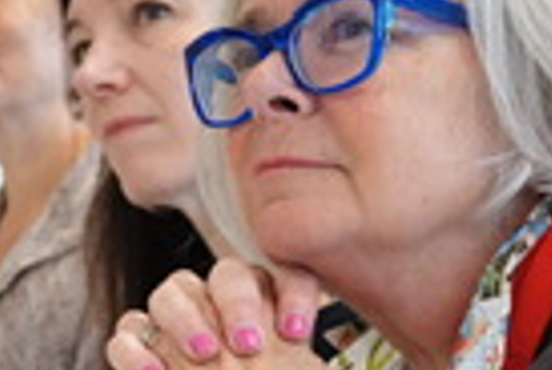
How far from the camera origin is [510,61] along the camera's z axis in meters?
1.38

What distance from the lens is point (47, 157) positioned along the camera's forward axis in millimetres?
2918

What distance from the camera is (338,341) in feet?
5.60

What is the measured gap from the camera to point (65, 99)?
2967 millimetres

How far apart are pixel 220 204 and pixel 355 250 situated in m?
0.21

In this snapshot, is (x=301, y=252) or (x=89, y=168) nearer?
(x=301, y=252)

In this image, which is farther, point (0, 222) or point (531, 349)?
point (0, 222)

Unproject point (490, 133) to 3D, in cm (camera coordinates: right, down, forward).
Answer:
(13, -3, 140)

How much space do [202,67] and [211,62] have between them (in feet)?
0.04

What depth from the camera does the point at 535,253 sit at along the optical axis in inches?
54.7

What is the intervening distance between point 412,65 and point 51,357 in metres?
1.32

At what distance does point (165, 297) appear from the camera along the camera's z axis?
1.51 meters

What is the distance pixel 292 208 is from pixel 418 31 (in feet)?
0.46

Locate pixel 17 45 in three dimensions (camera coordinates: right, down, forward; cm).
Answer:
(-33, -18, 297)

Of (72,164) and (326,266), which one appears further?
(72,164)

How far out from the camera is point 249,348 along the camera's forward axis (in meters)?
1.48

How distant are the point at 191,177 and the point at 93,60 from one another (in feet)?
0.53

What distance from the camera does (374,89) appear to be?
1391 millimetres

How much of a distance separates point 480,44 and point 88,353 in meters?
1.25

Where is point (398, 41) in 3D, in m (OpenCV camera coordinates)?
(0.07, -0.08, 1.39)

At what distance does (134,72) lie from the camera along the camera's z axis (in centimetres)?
233
